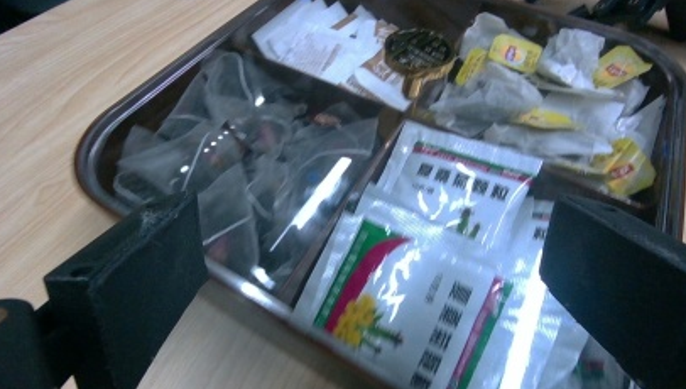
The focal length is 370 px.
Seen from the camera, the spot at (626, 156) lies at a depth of 19.1 cm.
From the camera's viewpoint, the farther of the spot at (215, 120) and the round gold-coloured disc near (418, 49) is the spot at (215, 120).
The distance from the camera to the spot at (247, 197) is 17.1 cm.
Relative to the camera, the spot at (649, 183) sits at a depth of 18.2 cm.
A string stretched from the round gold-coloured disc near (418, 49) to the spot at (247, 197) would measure 10.2 cm.
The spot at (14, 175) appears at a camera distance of 23.4 cm.
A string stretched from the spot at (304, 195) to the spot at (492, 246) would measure 8.5 cm.
